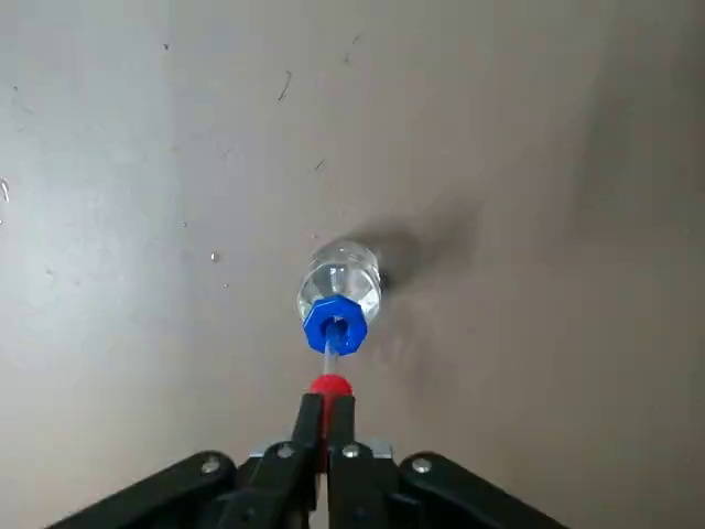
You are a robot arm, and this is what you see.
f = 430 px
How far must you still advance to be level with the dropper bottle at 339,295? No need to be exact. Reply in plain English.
The axial distance from the jaws to the dropper bottle at 339,295 is 9 centimetres.
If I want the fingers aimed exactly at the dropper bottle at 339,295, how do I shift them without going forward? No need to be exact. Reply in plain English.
Lining up the fingers on the dropper bottle at 339,295 means moving them 0 centimetres right and 3 centimetres up.
